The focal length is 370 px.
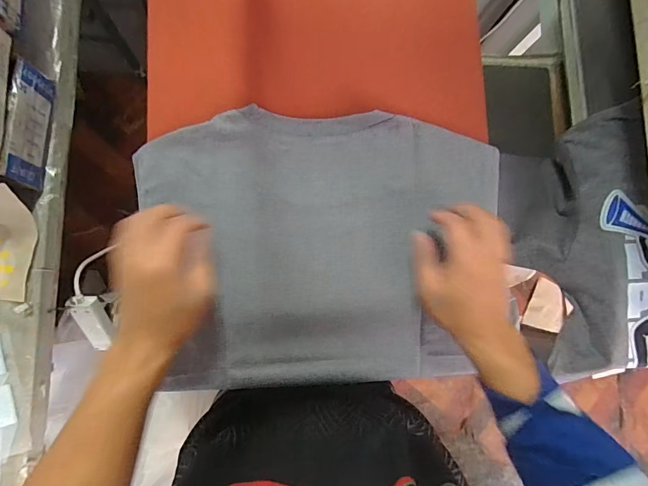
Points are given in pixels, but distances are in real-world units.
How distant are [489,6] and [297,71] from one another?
908mm

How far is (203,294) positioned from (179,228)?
67mm

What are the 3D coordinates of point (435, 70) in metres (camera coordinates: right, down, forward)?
(0.135, -0.207, 0.441)

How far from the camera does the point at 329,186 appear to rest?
416mm

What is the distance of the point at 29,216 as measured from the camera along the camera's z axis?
0.489 metres

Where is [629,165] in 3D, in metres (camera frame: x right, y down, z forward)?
(0.382, -0.097, 0.461)

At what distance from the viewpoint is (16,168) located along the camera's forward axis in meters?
0.455

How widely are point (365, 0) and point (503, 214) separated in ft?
1.147

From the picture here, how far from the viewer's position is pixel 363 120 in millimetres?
423

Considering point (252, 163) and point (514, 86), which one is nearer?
point (252, 163)

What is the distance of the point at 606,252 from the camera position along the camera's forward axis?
463 mm

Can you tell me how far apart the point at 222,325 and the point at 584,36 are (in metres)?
0.611

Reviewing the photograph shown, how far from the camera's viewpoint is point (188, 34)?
16.46 inches

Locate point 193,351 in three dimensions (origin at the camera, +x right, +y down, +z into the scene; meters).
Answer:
(-0.139, 0.115, 0.386)

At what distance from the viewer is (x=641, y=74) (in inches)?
15.78

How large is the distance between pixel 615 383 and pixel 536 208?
1372 millimetres

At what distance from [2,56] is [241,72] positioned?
0.282 metres

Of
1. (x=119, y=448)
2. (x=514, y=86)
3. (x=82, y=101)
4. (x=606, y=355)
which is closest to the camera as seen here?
(x=119, y=448)

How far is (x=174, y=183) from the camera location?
0.397m

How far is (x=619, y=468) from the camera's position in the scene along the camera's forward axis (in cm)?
28.1

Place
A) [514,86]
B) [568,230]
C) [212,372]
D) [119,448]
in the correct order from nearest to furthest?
[119,448]
[212,372]
[568,230]
[514,86]

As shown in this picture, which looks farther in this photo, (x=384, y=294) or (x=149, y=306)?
(x=384, y=294)
